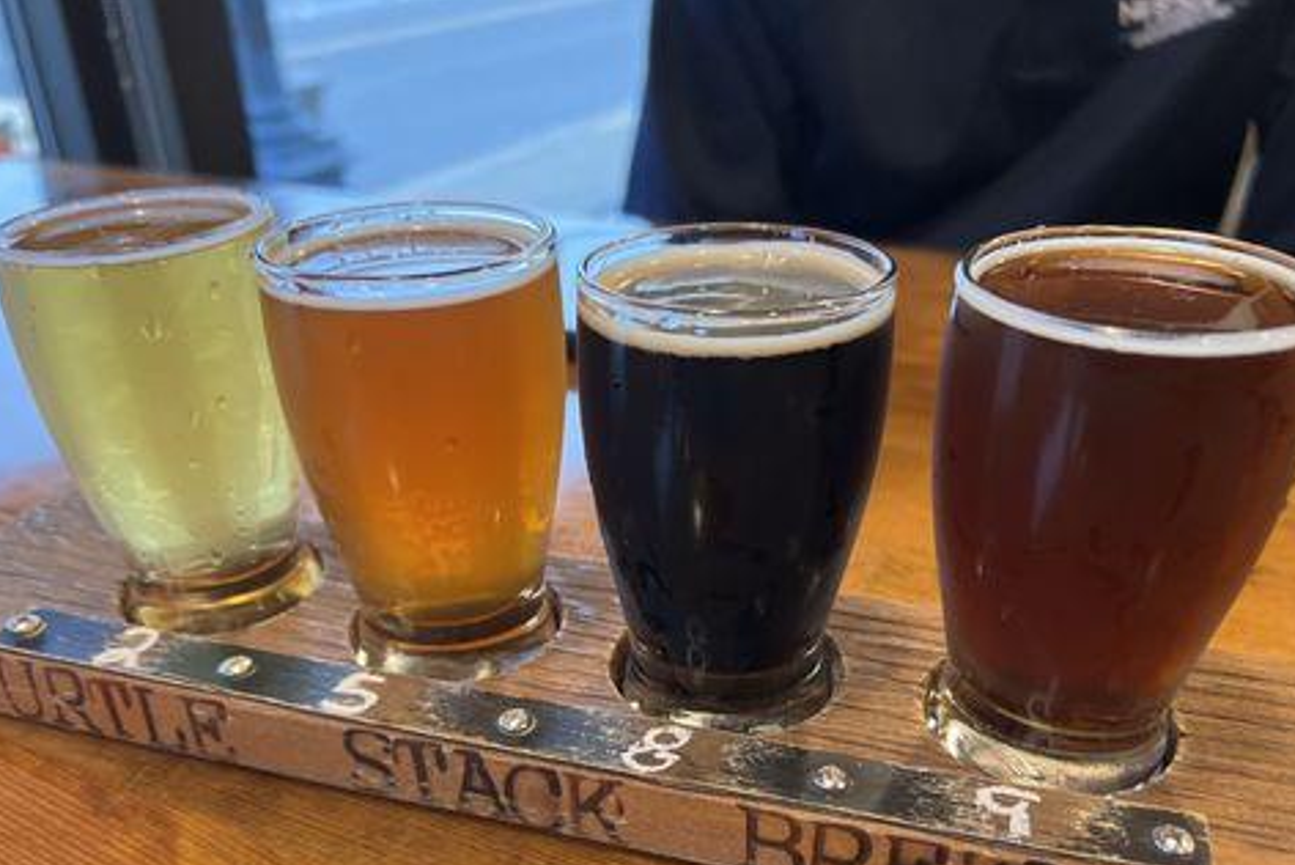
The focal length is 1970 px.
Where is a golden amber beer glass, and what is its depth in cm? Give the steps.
Location: (426, 418)
Edge pixels: (393, 210), (465, 676)
Size in the image = √((465 − 393)² + (676 − 210)²) = 472 px
Physical size ≈ 9.7 cm
Distance from the camera = focal length × physical size ÷ size in the image = 1970 × 9.7 ÷ 472 = 40.5 cm
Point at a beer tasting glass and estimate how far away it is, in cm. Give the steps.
Location: (1107, 481)
Edge pixels: (1019, 778), (1183, 234)
Size in the image = √((1183 − 1019)² + (778 − 234)²) = 568 px
Physical size ≈ 10.5 cm
Distance from the camera = focal length × physical size ÷ size in the image = 1970 × 10.5 ÷ 568 = 36.4 cm
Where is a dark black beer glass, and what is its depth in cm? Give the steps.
Location: (733, 454)
Edge pixels: (722, 723), (744, 223)
Size in the image = √((744 − 722)² + (723 − 223)²) = 500 px
Physical size ≈ 9.7 cm
Distance from the camera = focal length × physical size ÷ size in the image = 1970 × 9.7 ÷ 500 = 38.2 cm
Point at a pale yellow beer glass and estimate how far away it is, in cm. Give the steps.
Location: (163, 394)
Edge pixels: (97, 201), (240, 624)
Size in the image = √((240 − 97)² + (624 − 201)²) = 447 px
Physical size ≈ 9.8 cm
Distance from the camera = focal length × physical size ÷ size in the image = 1970 × 9.8 ÷ 447 = 43.2 cm
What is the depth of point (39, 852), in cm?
39.9
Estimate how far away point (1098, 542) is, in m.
0.360
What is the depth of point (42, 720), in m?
0.438
